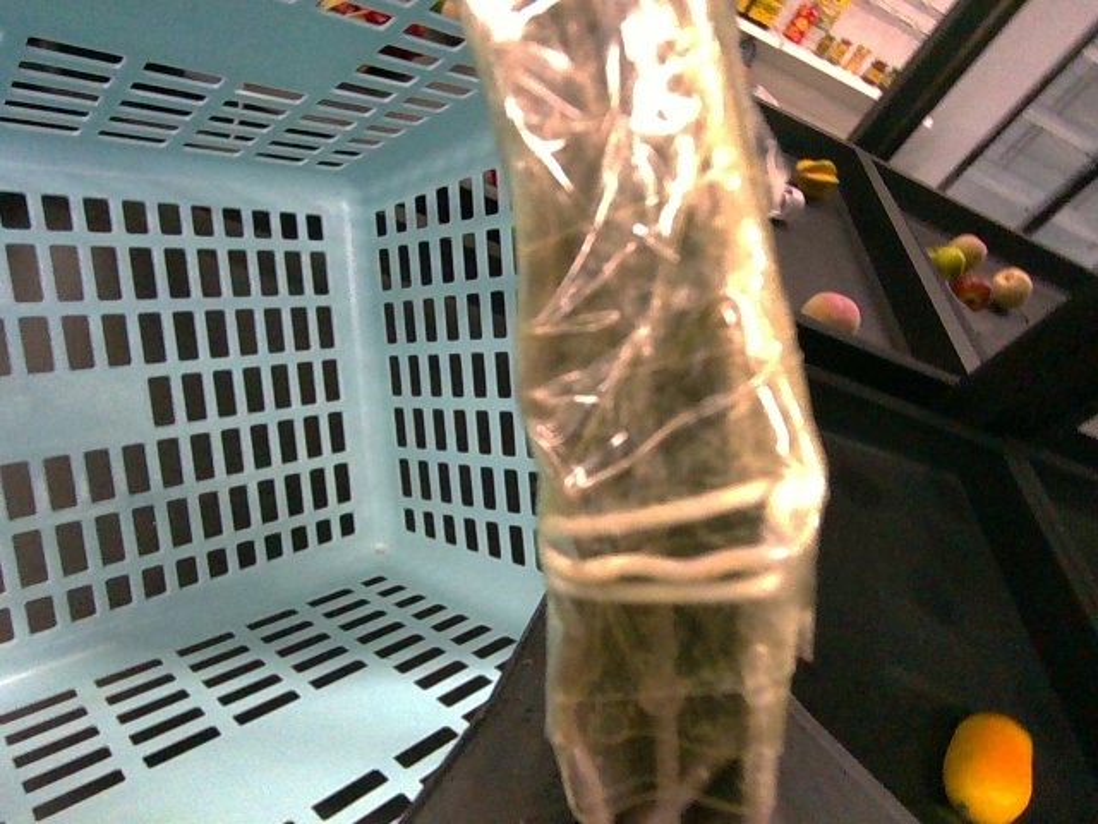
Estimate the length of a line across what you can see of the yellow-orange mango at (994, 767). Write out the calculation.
Physical size ≈ 7.6 cm
Endpoints: (942, 767), (1033, 767)
Apparent size = 1033 - 942 = 91 px
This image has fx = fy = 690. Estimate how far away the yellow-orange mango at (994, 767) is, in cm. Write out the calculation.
Depth = focal length * physical size / apparent size = 690 * 7.6 / 91 = 57.6 cm
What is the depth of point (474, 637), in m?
0.288
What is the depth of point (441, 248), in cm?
31.2
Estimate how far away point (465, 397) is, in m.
0.308
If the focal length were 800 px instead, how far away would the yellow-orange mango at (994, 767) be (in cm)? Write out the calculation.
Depth = focal length * physical size / apparent size = 800 * 7.6 / 91 = 66.8 cm
